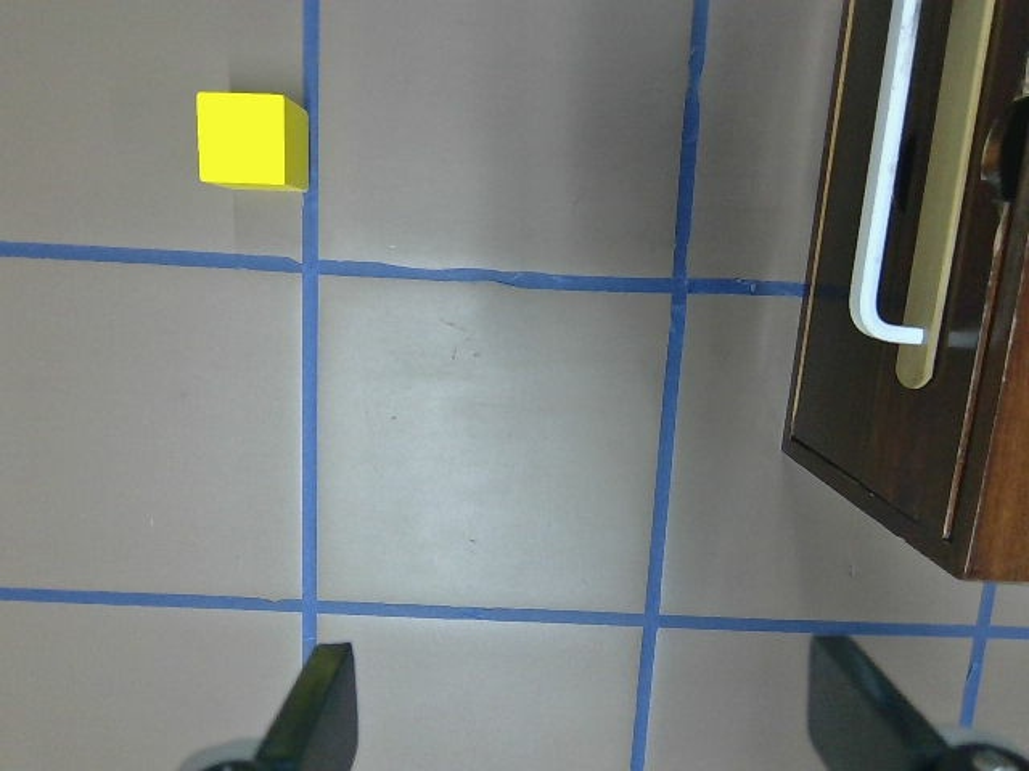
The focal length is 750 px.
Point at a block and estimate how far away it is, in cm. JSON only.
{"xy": [251, 142], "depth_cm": 41.8}
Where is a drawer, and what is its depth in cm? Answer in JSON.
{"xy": [910, 305], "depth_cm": 34.7}
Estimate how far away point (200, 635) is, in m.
0.522
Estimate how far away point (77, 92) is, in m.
0.458
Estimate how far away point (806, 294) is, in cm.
48.7
